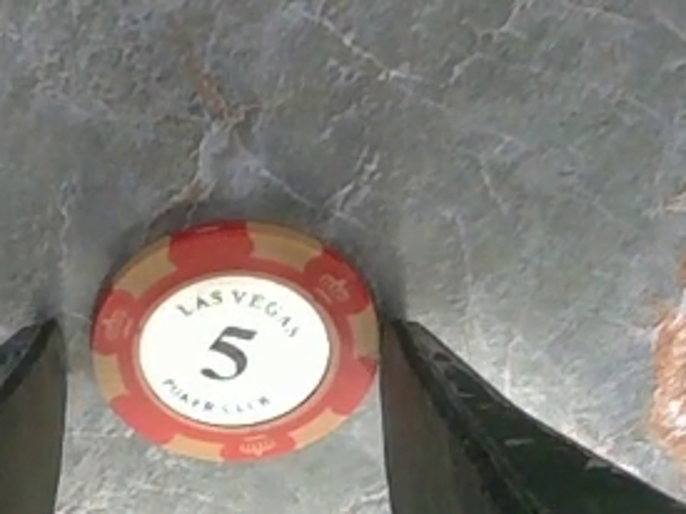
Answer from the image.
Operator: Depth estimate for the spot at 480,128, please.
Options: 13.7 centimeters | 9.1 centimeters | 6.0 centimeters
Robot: 13.7 centimeters
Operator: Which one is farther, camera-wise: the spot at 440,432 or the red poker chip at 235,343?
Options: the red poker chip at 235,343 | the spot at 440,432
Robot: the red poker chip at 235,343
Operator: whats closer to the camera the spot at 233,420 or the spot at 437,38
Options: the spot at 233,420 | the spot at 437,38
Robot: the spot at 437,38
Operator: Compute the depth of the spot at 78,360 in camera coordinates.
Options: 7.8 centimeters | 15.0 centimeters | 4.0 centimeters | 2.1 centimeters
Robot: 15.0 centimeters
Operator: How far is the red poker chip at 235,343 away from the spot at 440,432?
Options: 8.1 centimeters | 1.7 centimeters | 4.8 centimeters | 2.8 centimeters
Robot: 4.8 centimeters
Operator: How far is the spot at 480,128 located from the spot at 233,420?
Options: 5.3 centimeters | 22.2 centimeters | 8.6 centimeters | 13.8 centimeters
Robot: 5.3 centimeters
